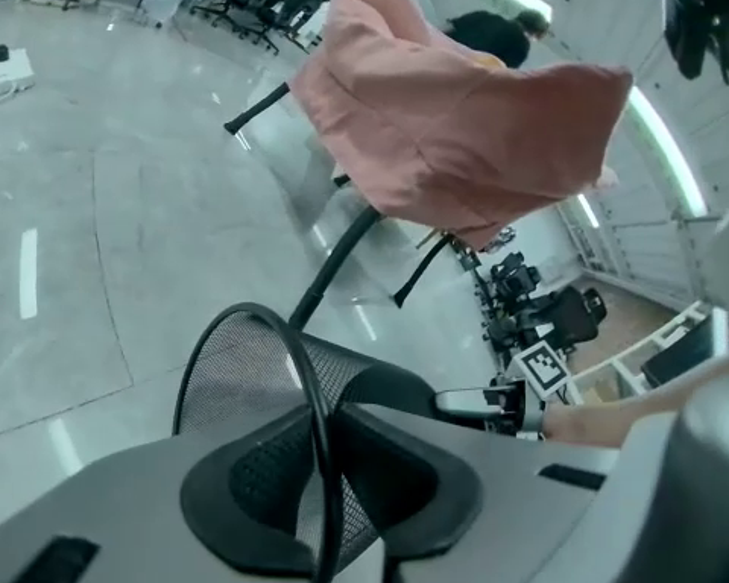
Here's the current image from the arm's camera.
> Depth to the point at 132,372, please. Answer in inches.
6.6 inches
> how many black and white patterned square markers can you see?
just one
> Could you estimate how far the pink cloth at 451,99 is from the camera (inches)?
9.0 inches
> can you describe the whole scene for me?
it's a big bright indoor space with a shiny grey floor, seen at a tilt from a gripper with dark fingers. a black mesh item is right by the fingers, and a pink cloth hangs over something with dark legs further back. there are office chairs and other equipment around the edges, plus strip lights overhead.
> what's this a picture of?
a tilted wide-angle view from a gripper with black fingers at a black mesh object, with pink fabric draped over something with dark legs behind it.
